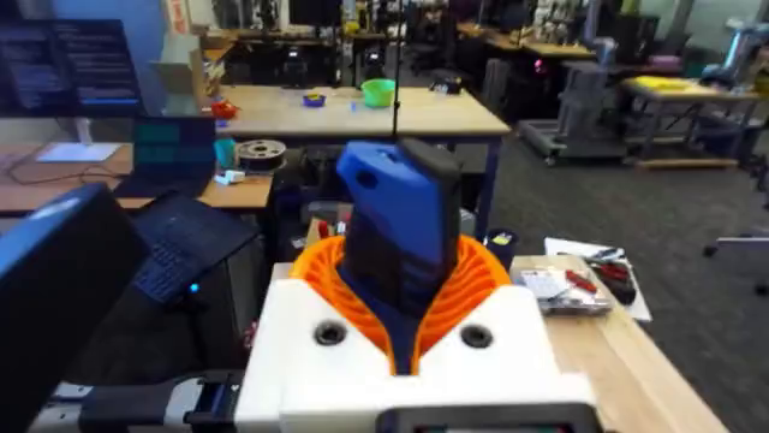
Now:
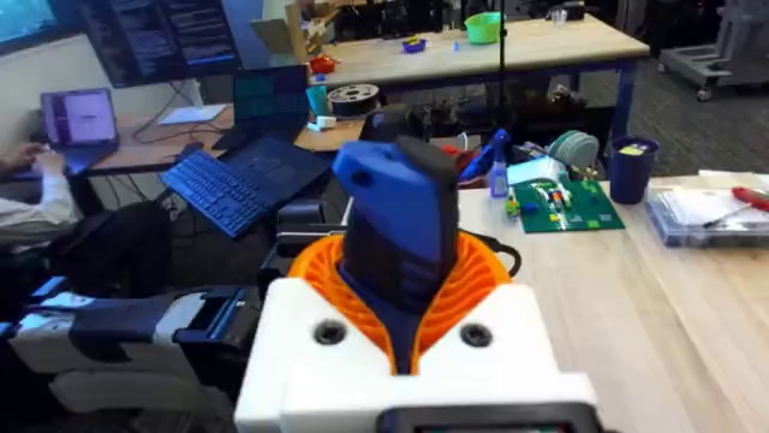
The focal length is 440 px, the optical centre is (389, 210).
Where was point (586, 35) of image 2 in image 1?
[463, 111]
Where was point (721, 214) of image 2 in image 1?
[559, 291]
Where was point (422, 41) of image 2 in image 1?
[321, 97]
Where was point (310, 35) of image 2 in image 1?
[210, 78]
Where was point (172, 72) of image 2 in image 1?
[61, 109]
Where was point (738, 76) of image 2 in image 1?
[572, 150]
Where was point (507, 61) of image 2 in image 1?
[399, 129]
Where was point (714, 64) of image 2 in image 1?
[556, 137]
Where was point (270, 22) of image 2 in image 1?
[172, 65]
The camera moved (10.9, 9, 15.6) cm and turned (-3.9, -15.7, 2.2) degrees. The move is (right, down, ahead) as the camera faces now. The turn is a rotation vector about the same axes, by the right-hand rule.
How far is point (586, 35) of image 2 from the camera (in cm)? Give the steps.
Same point in image 1: (463, 111)
Lens distortion: small
With the camera's turn undone = (463, 111) rotated by (3.9, 15.7, -2.2) degrees = (594, 63)
Shift in y = 63 - 35 = 28 px
Pixels from centre = 63 - 210 = -147 px
Depth = (focal length * move down - pixels from centre * move ahead) / shift = (440 * 9 - (-147) * 15.6) / 28 = (3960 - (-2293.2)) / 28 = 6253.2 / 28 = 223.3 cm
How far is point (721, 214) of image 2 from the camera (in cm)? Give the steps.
Same point in image 1: (559, 291)
Lens distortion: small
With the camera's turn undone = (559, 291) rotated by (3.9, 15.7, -2.2) degrees = (719, 261)
Shift in y = 261 - 214 = 47 px
Pixels from centre = 261 - 210 = 51 px
Depth = (focal length * move down - pixels from centre * move ahead) / shift = (440 * 9 - 51 * 15.6) / 47 = (3960 - 795.6) / 47 = 3164.4 / 47 = 67.3 cm
